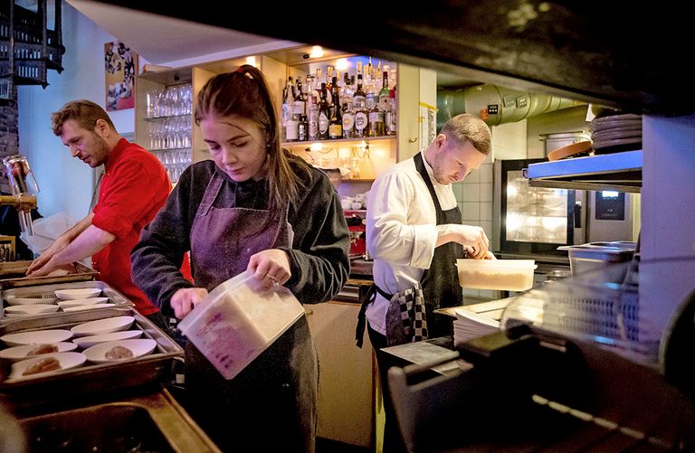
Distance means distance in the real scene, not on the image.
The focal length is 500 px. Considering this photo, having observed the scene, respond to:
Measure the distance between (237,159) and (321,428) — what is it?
7.42ft

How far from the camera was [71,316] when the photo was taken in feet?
5.59

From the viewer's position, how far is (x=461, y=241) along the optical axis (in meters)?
2.17

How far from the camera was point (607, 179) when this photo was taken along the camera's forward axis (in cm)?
181

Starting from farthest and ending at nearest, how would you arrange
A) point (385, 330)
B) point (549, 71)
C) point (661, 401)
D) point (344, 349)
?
point (344, 349), point (385, 330), point (549, 71), point (661, 401)

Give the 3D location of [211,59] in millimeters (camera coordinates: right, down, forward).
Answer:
(-1407, -1730, 5117)

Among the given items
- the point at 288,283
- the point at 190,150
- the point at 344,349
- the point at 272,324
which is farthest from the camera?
the point at 190,150

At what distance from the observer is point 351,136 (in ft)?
12.3

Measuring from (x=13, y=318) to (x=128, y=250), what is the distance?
0.81 metres

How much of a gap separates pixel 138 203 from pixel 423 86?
2267 mm

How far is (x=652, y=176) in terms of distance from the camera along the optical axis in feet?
3.00

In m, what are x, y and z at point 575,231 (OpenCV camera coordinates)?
(2.20, 0.04, 4.77)

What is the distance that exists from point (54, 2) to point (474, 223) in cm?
608

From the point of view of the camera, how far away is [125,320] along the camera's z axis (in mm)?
1675

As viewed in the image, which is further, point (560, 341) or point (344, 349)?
point (344, 349)

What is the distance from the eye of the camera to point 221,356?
3.58ft

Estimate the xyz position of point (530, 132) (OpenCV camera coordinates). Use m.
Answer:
(2.27, -1.16, 6.13)

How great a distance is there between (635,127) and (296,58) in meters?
3.31

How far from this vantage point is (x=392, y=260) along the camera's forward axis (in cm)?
217

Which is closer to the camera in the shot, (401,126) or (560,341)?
(560,341)

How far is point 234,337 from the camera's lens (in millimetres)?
1091

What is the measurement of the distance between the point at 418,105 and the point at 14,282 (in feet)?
8.99

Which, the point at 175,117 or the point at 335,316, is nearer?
the point at 335,316
